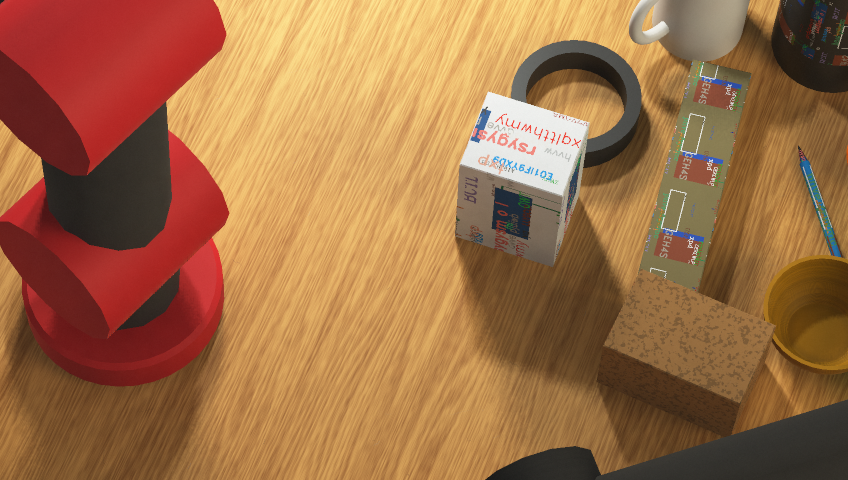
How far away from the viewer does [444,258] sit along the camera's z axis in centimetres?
198.4

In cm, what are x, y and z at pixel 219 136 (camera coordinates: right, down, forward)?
(-15.4, -7.8, 202.7)

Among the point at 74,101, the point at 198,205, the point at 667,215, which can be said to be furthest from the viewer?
the point at 667,215

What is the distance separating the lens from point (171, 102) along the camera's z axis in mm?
2040

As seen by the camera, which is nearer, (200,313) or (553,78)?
(200,313)

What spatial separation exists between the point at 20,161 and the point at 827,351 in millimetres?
612

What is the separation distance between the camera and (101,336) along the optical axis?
1.849 m

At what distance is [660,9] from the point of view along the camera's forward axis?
2.042 meters

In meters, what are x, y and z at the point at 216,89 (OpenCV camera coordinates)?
(-0.157, -0.114, 2.046)

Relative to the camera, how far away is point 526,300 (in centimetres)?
196.9

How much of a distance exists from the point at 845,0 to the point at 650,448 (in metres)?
0.352

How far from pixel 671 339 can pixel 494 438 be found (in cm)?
14.5

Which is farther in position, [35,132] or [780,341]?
[780,341]

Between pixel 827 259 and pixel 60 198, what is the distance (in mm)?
564

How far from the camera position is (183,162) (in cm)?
182.7

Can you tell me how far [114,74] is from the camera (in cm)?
158.5

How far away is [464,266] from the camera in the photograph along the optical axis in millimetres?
1981
